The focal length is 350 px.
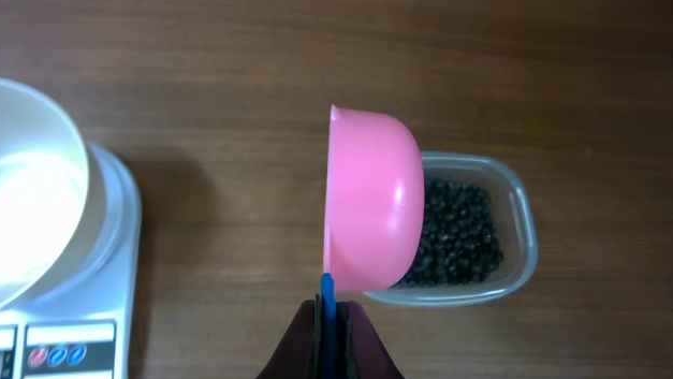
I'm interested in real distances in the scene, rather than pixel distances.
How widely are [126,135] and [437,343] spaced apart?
0.361 m

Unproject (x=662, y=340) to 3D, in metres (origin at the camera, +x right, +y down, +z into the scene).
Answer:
(0.321, 0.149, 0.344)

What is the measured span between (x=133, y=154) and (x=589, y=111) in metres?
0.510

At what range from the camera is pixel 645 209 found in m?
0.384

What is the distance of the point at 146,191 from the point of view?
0.329m

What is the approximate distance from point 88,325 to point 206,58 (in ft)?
0.914

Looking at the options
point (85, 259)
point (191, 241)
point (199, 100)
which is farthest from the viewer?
point (199, 100)

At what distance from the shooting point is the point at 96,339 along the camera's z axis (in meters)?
0.271

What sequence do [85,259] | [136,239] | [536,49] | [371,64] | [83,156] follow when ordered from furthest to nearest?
[536,49], [371,64], [136,239], [85,259], [83,156]

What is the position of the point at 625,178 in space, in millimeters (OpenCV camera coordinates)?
(326, -12, 392)

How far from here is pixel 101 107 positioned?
34.8cm

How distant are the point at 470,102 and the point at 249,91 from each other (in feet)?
0.813

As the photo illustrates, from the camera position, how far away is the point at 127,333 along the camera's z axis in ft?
0.912

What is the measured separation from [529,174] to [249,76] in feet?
1.061

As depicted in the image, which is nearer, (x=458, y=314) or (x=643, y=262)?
(x=458, y=314)

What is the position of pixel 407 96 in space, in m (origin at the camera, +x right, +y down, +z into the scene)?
(0.079, -0.105, 0.391)

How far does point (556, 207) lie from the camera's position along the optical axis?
1.223 feet

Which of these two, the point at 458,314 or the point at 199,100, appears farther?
the point at 199,100

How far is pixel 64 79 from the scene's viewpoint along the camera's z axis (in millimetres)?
352

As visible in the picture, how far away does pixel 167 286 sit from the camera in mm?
308

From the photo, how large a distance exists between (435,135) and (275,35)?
0.698 feet

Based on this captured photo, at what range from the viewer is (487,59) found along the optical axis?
1.372 ft
